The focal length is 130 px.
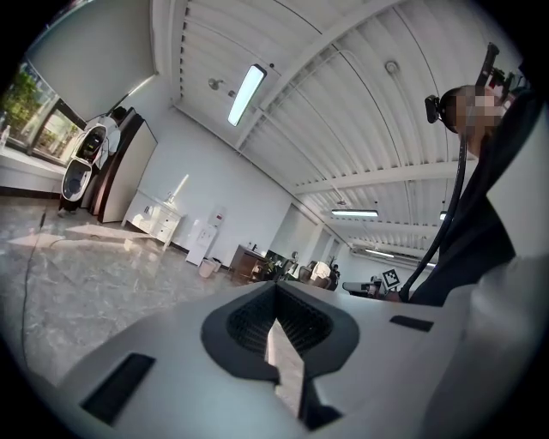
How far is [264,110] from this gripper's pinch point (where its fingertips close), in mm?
2290

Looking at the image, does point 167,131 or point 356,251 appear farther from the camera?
point 356,251

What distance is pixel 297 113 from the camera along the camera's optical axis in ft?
5.473

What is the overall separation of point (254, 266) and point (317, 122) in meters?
3.119

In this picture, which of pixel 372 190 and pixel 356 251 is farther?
pixel 356 251

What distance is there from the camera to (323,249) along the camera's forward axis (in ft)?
16.524

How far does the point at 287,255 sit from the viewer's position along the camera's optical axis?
4.327 metres

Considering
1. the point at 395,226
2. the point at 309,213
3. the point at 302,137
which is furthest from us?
the point at 309,213

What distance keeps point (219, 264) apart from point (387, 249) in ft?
18.887

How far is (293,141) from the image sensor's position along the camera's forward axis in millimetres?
2232

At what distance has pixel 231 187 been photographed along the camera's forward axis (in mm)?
3132

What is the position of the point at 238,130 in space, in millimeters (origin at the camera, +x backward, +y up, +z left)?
(-2580, 2031, 832)

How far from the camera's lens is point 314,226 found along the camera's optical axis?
194.83 inches

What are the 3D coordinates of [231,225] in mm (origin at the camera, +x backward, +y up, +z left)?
(-3175, -171, 1112)

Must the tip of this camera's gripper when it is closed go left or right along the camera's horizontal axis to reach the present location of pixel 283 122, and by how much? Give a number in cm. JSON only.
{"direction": "right", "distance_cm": 13.4}

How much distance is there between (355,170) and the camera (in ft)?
7.046

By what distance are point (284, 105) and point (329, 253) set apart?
511.7cm

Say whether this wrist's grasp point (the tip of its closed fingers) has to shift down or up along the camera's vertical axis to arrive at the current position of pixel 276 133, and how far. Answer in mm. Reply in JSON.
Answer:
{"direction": "up", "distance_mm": 1722}

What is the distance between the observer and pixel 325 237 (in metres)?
5.065

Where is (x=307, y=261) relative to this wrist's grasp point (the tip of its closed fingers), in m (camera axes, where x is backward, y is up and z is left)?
(-4.482, -1.533, -1.185)

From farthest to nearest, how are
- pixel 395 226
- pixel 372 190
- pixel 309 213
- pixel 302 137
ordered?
pixel 309 213 > pixel 395 226 > pixel 372 190 > pixel 302 137

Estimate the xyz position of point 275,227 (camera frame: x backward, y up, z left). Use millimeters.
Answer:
(-3847, -254, -16)

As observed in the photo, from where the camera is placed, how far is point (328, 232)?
5115 mm

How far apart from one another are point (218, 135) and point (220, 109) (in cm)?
68.8

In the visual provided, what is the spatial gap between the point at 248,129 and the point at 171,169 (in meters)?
1.931

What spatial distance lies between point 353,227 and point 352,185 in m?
2.467

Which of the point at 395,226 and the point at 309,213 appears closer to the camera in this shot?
the point at 395,226
